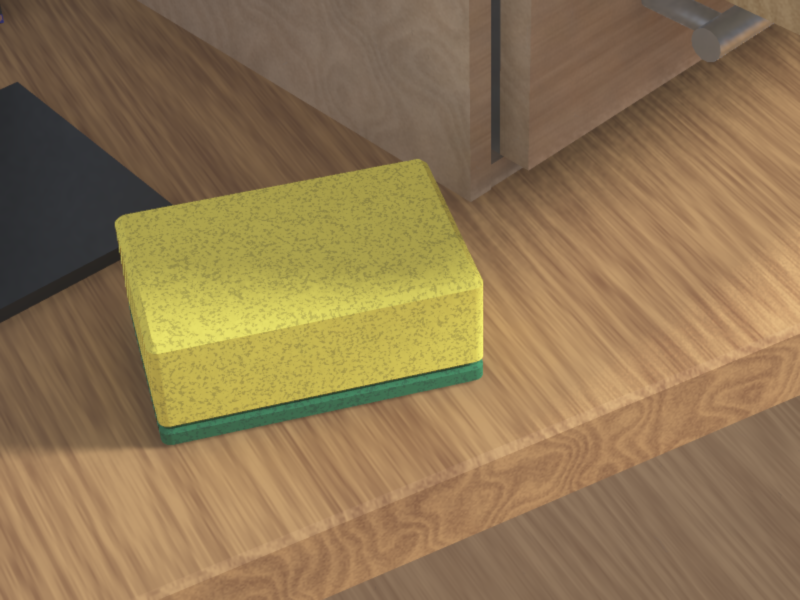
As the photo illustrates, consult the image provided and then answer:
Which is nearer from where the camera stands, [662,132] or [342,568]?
[342,568]

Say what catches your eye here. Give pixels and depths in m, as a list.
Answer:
- sponge (300, 300): 0.478 m

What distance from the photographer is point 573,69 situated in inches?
21.64

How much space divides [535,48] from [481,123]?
0.031 metres

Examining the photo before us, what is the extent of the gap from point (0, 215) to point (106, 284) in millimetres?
45

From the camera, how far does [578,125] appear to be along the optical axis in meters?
0.566

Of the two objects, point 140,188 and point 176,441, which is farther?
point 140,188

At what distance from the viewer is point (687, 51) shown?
1.939 feet

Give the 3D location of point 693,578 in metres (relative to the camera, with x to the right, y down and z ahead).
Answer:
(0.239, 0.227, 1.494)

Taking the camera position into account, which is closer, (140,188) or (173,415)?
(173,415)

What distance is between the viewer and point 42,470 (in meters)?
0.486

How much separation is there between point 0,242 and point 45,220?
0.016 metres

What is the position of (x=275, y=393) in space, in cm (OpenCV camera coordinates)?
(-3.3, 2.5, 48.8)

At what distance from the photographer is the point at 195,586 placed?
0.458m

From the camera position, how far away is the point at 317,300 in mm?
478

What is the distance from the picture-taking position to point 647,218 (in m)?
0.556

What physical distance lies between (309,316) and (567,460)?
8.4cm

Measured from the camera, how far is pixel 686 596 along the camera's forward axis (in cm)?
148.1
